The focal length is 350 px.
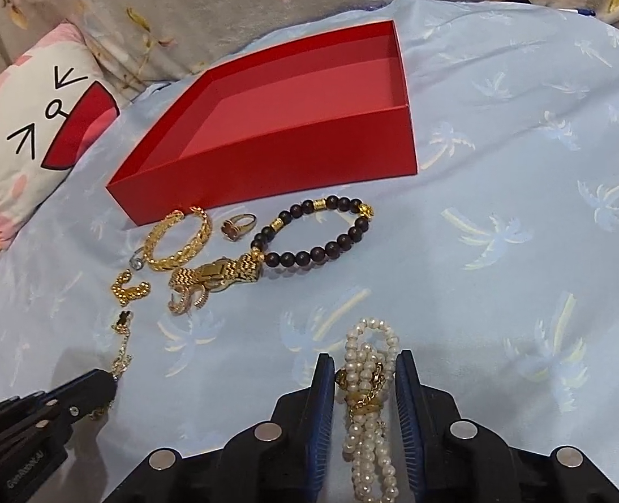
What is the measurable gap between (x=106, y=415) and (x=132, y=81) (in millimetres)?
701

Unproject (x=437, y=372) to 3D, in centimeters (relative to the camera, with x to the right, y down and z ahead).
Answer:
(5.0, 4.9, 12.8)

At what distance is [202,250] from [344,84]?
230mm

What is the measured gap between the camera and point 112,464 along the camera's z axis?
0.477 feet

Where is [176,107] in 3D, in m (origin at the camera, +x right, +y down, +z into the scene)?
(-0.152, -0.160, 0.348)

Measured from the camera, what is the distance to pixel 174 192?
0.823 feet

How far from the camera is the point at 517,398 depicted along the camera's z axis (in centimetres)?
10.8

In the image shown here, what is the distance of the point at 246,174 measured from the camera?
0.230 meters

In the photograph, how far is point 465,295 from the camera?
147 millimetres

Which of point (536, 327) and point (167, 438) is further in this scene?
point (167, 438)

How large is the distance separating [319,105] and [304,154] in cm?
13.5

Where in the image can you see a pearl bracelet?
[369,407]

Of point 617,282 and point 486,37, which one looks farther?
point 486,37

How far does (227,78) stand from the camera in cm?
41.0

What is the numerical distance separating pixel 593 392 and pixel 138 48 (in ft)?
2.601

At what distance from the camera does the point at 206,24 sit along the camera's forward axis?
51.0 centimetres

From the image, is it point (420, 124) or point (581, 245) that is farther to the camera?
point (420, 124)

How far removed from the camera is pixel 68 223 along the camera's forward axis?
375 millimetres
